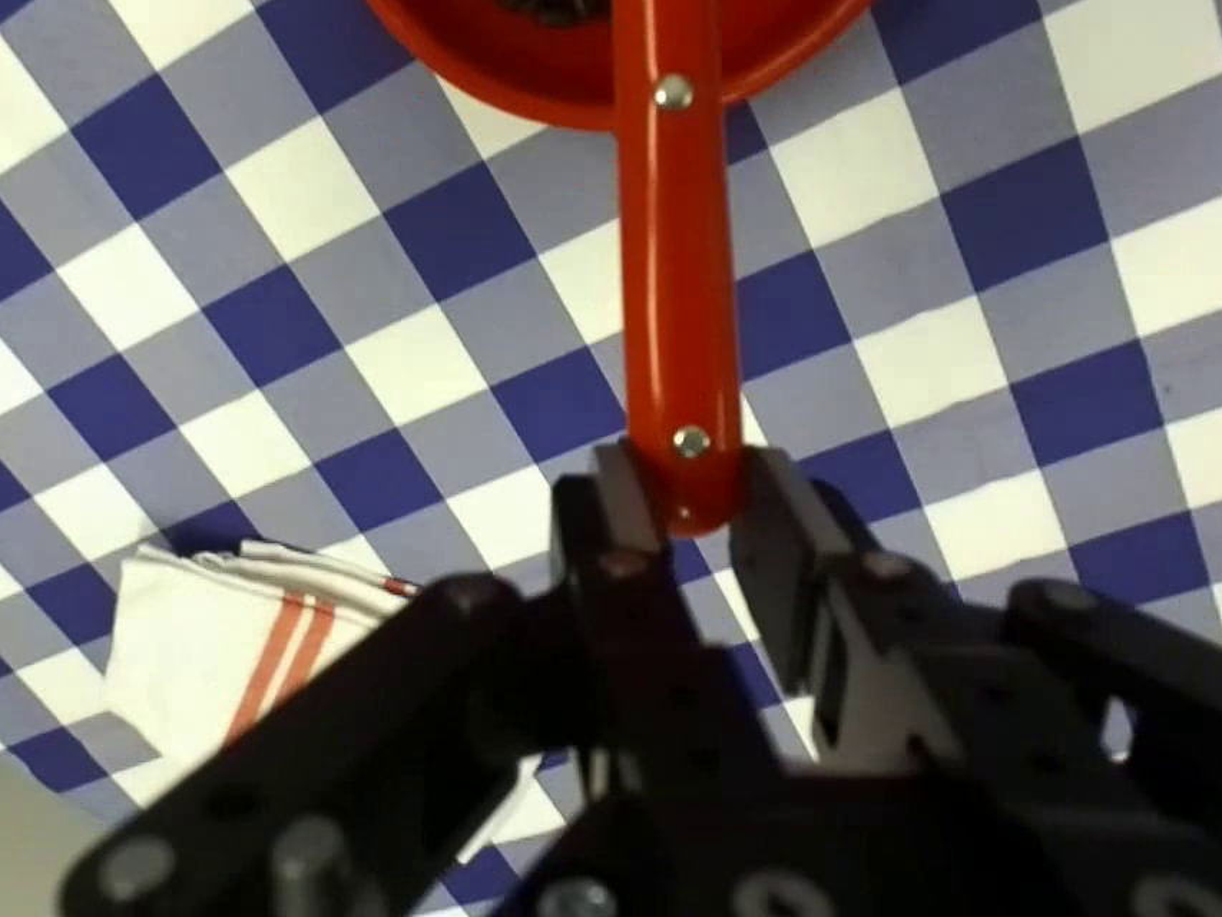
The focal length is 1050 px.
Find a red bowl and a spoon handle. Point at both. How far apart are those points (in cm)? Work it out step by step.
Red bowl: pixel (470, 65), depth: about 29.7 cm
Spoon handle: pixel (678, 258), depth: about 15.8 cm
Gap across the image: about 8.1 cm
Depth gap = 29.7 - 15.8 = 13.9 cm
Straight-line distance = sqrt(gap across the image^2 + depth gap^2) = sqrt(8.1^2 + 13.9^2) = 16.1 cm
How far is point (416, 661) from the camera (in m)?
0.107
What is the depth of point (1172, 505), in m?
0.398
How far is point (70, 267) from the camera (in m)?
0.411
